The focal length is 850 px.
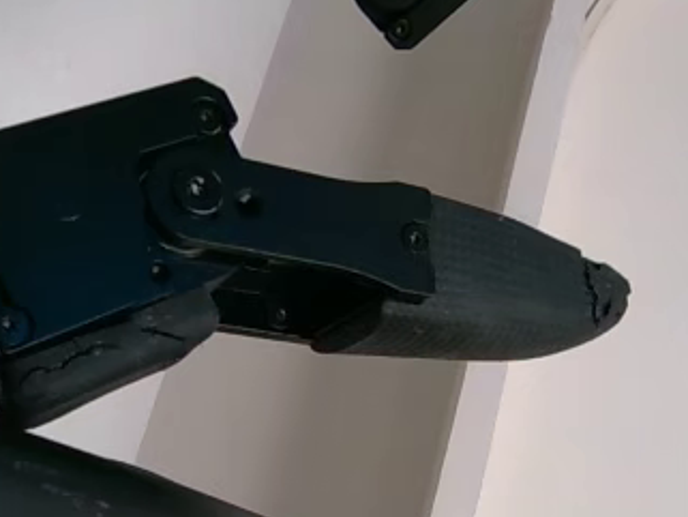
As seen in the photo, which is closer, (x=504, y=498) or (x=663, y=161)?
(x=504, y=498)

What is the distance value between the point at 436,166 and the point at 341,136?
3.30 inches

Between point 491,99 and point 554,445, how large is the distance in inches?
11.69

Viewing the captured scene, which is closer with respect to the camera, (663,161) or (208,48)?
(208,48)

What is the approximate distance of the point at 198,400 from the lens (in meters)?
0.63

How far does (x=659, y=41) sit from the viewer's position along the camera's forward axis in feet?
2.78

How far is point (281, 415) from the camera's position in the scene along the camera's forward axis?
635mm

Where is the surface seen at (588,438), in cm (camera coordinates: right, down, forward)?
(19.6, 14.6, 69.2)

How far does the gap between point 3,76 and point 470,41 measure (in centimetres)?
50.9

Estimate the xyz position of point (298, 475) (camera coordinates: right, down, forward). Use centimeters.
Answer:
(-3.4, 16.2, 62.1)

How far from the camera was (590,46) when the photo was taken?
833 millimetres

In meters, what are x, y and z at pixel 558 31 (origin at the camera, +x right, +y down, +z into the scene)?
(0.163, -0.174, 0.683)

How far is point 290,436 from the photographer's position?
63.0cm

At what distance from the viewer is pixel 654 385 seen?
0.72 m

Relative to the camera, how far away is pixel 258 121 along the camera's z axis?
2.331 ft

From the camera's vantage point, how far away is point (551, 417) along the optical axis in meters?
0.69

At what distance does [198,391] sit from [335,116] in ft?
0.86

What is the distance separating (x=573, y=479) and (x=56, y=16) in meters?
0.52

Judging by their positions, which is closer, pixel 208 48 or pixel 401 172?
pixel 208 48

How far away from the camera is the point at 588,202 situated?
0.77 metres

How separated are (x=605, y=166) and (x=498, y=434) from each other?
0.27 m
